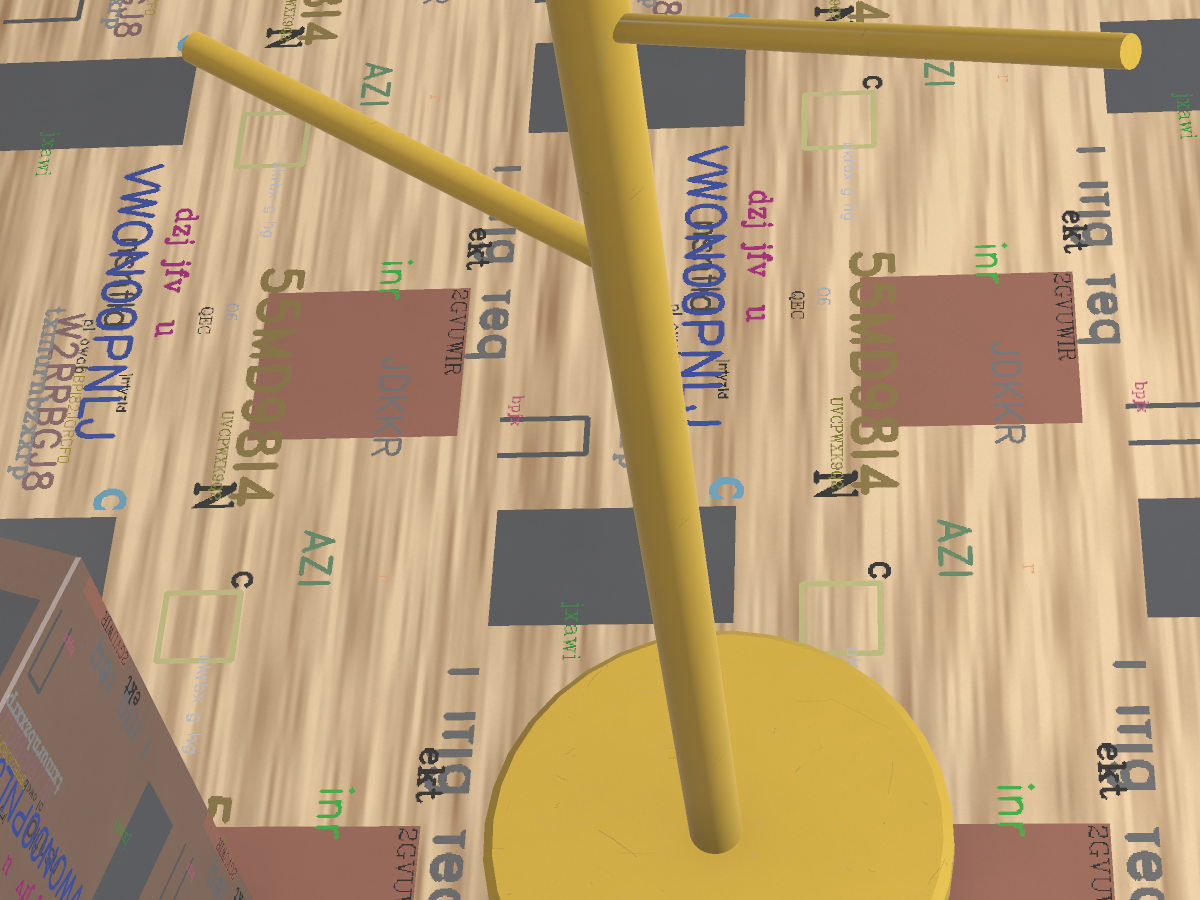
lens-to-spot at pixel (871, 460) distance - 83.6 cm.
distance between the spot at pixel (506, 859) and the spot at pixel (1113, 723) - 18.2 cm.
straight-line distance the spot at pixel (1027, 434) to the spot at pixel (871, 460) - 5.0 cm.
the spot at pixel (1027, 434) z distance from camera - 83.5 cm.
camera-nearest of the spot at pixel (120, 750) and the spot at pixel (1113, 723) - The spot at pixel (120, 750).
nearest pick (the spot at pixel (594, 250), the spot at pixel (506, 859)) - The spot at pixel (594, 250).
